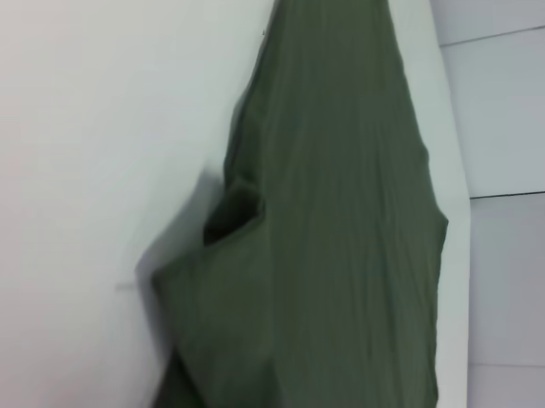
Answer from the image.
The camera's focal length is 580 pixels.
Q: What's the distance to the spot at (x=505, y=309) from the camera position?
[A] 60.7 centimetres [B] 107.5 centimetres [C] 34.3 centimetres [D] 190.4 centimetres
A: B
Q: What is the depth value of the spot at (x=38, y=402)?
[A] 5.8 centimetres [B] 9.4 centimetres [C] 15.4 centimetres
A: C
Q: Please report the distance between the lens and the spot at (x=194, y=234).
[A] 46.5 centimetres [B] 23.5 centimetres
A: B
Q: From this vantage point, how far off is the spot at (x=284, y=217)?
[A] 21.3 centimetres [B] 32.2 centimetres
A: B
Q: Find the distance between the spot at (x=296, y=366) and the camera.
[A] 16.4 centimetres [B] 31.5 centimetres
A: B
Q: Depth-wise, the spot at (x=306, y=84) or the spot at (x=437, y=383): which comes first?
[A] the spot at (x=437, y=383) [B] the spot at (x=306, y=84)
A: B
